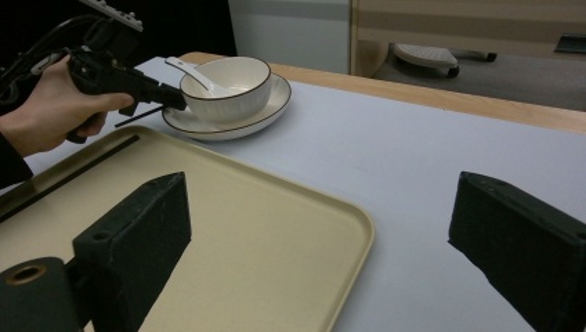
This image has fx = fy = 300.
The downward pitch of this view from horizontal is 40 deg.
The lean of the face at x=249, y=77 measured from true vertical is 31 deg.
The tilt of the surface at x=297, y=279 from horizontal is 1 deg.
